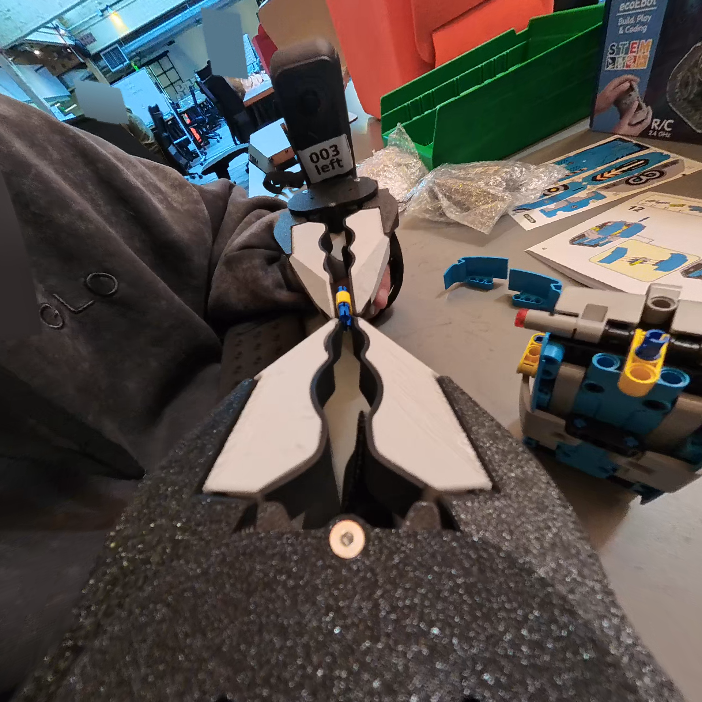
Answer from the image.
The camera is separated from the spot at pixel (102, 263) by 26.0 centimeters.
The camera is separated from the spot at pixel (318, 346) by 11.0 centimeters.
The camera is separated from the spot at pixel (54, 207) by 23.4 centimeters.
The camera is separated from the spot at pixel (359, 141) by 74.0 centimeters.
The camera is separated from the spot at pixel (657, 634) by 12.5 centimeters.
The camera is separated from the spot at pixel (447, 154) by 40.3 centimeters.
